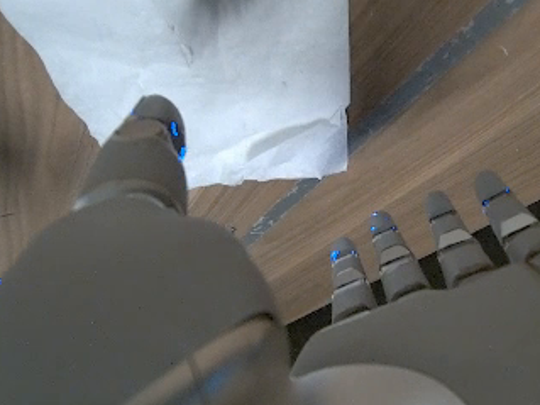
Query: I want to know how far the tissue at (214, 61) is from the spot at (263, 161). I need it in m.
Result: 0.076 meters
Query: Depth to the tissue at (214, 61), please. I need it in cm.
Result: 20.8 centimeters
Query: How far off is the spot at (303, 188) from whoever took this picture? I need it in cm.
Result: 33.4 centimeters
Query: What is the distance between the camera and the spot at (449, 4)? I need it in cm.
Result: 18.0 centimeters
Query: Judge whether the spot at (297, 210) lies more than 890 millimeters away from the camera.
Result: nope
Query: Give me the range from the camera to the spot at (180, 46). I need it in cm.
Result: 19.9 centimeters
